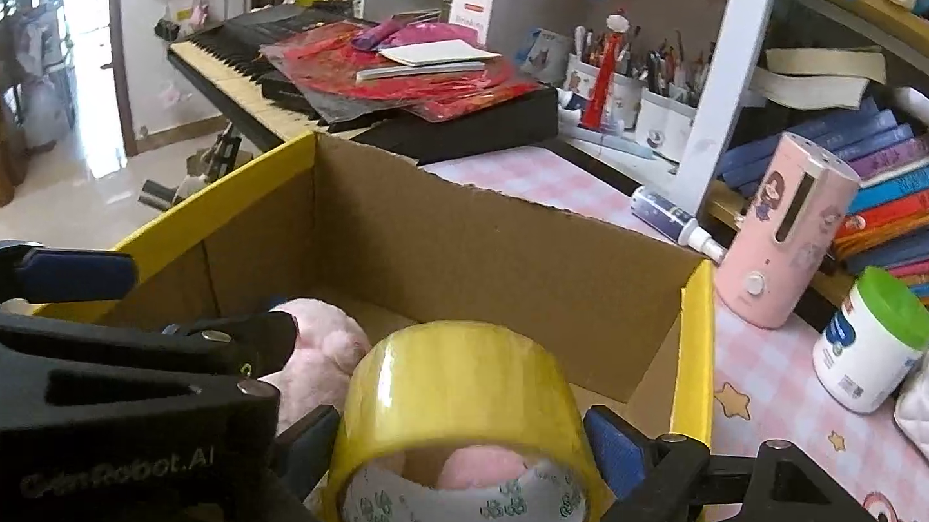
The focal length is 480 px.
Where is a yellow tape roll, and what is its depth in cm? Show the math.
Position in the image: (442, 383)
Edges: (337, 436), (582, 427)
Apparent size = sqrt((582 - 337)^2 + (436 - 427)^2) = 245 px
Physical size ≈ 6.0 cm
Distance = focal length * physical size / apparent size = 480 * 6.0 / 245 = 11.8 cm
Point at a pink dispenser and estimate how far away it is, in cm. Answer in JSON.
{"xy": [807, 189], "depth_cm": 29.4}
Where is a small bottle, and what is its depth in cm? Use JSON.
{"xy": [671, 220], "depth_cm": 45.0}
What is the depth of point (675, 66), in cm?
60.2
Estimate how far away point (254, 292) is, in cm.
26.5
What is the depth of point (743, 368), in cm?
33.2
